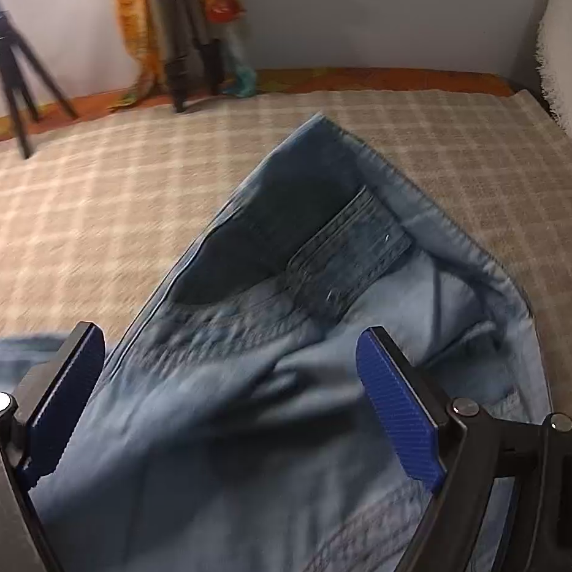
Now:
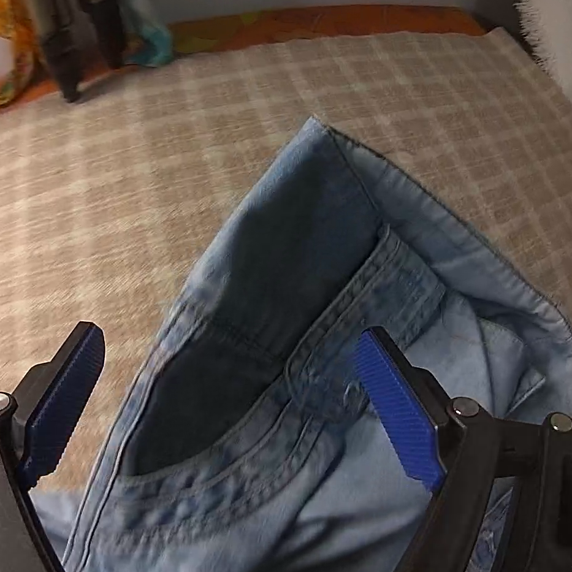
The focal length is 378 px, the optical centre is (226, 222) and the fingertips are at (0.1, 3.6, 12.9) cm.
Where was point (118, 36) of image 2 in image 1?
[218, 72]
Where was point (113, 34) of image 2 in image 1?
[215, 70]
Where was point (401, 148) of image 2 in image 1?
[410, 169]
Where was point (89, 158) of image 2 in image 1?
[186, 148]
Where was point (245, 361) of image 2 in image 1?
[261, 250]
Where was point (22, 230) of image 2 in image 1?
[129, 184]
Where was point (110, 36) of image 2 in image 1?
[213, 71]
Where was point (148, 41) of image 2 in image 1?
[239, 78]
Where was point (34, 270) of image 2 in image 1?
[134, 208]
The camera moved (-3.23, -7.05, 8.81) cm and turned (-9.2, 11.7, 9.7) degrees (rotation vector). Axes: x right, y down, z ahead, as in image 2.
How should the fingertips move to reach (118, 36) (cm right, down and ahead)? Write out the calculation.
Same point in image 1: (218, 72)
Lens distortion: too large to triangulate
Depth ≈ 27.7 cm
Right of the camera ≈ -9.0 cm
Down from the camera ≈ -15.4 cm
Offset = (right, down, depth) − fingertips = (-9.0, -15.4, 27.7) − (0.1, 3.6, 12.9) = (-9.1, -19.0, 14.8) cm
Between the fingers? no
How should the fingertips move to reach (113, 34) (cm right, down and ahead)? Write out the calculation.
Same point in image 1: (215, 70)
Lens distortion: too large to triangulate
Depth ≈ 27.4 cm
Right of the camera ≈ -9.3 cm
Down from the camera ≈ -15.4 cm
Offset = (right, down, depth) − fingertips = (-9.3, -15.4, 27.4) − (0.1, 3.6, 12.9) = (-9.4, -19.0, 14.5) cm
Between the fingers? no
